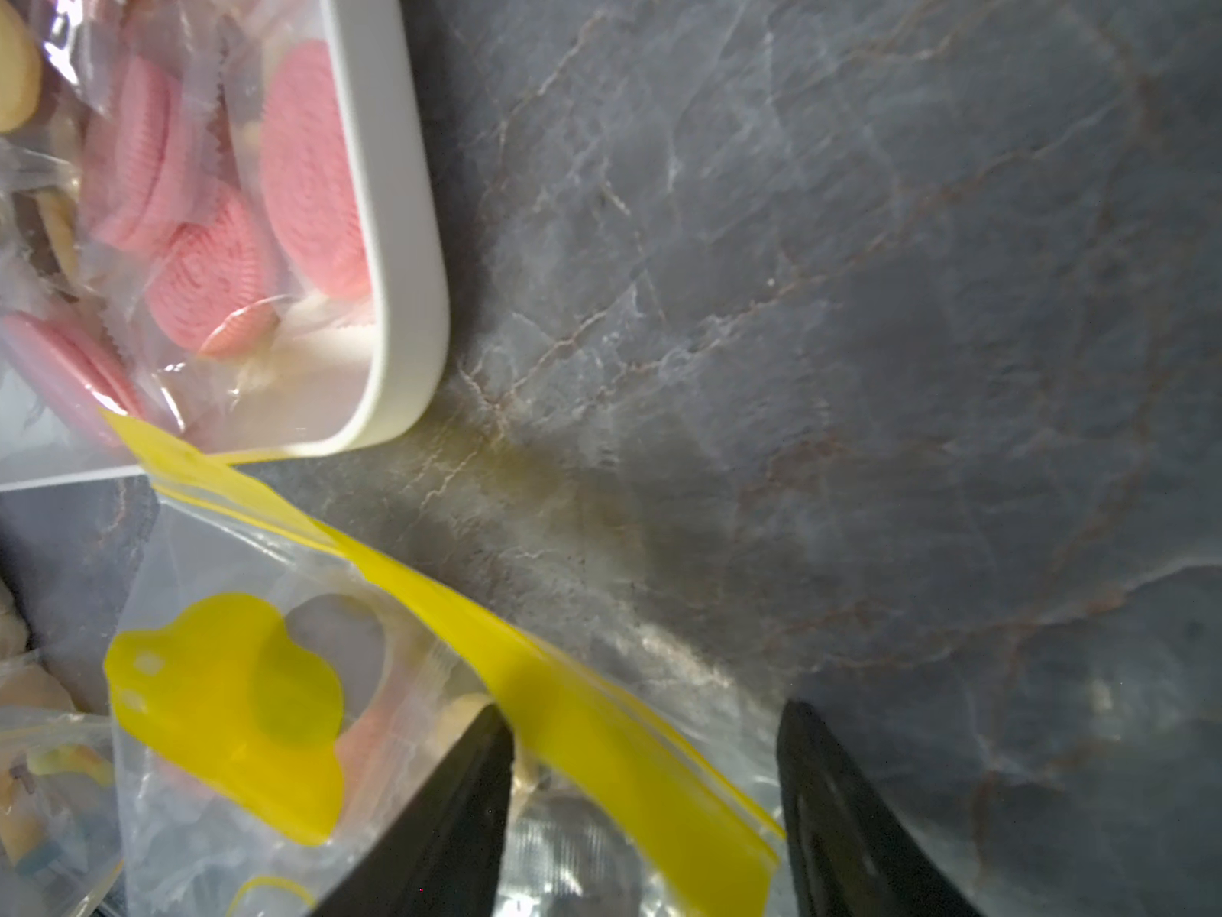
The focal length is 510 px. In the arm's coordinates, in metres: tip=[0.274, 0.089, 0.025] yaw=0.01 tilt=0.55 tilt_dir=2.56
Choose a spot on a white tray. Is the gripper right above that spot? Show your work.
White tray: at (33, 453)
Where the gripper would land: (680, 685)
Offset right in the image ≈ -0.368 m
Offset up in the image ≈ 0.013 m
Image right, in the arm's axes = (cos(yaw), sin(yaw)) = (cos(0.01), sin(0.01)) = (1.000, 0.010)
Image up, in the arm's axes = (-sin(yaw), cos(yaw)) = (-0.010, 1.000)
Move = offset right × image right + offset up × image up = -0.368 × (1.000, 0.010) + 0.013 × (-0.010, 1.000) = (-0.368, 0.009) m
Target = tip + move = (0.274, 0.089) + (-0.368, 0.009) = (-0.094, 0.098) m
Length of the move = √((-0.368)² + 0.009²) = 0.368 m
Lined up (within 0.02 m)? 0.368 ≥ 0.02, so no
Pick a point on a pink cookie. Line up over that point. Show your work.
Pink cookie: at (303, 144)
Where the gripper would land: (680, 685)
Offset right in the image ≈ -0.083 m
Offset up in the image ≈ 0.106 m
Image right, in the arm's axes = (cos(yaw), sin(yaw)) = (cos(0.01), sin(0.01)) = (1.000, 0.010)
Image up, in the arm's axes = (-sin(yaw), cos(yaw)) = (-0.010, 1.000)
Move = offset right × image right + offset up × image up = -0.083 × (1.000, 0.010) + 0.106 × (-0.010, 1.000) = (-0.084, 0.105) m
Target = tip + move = (0.274, 0.089) + (-0.084, 0.105) = (0.190, 0.194) m
Length of the move = √((-0.084)² + 0.105²) = 0.134 m
Already lined up (within 0.02 m)? 0.134 ≥ 0.02, so no
